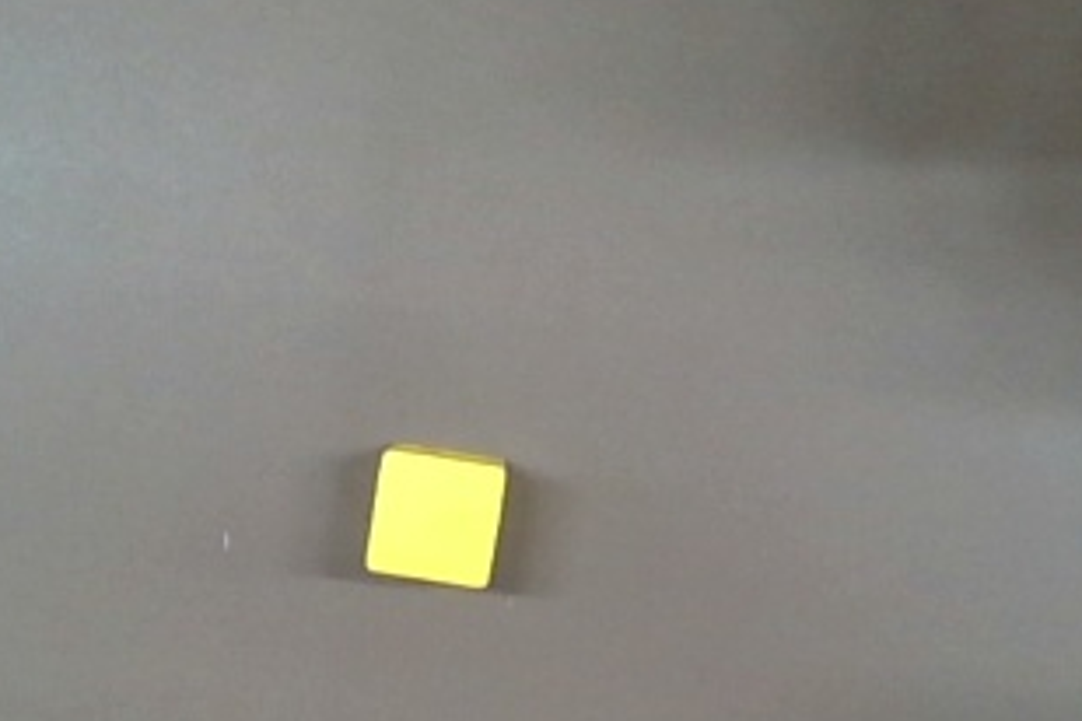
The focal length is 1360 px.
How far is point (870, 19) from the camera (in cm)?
56.2
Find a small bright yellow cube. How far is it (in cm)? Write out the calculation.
Position in the image: (439, 502)
Edges: (426, 578), (447, 454)
Size in the image = √((447 - 426)² + (578 - 454)²) = 126 px
Real size ≈ 5.0 cm
Distance = focal length × real size / size in the image = 1360 × 5.0 / 126 = 54.0 cm
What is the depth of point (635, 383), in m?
0.581
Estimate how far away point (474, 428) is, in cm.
58.5
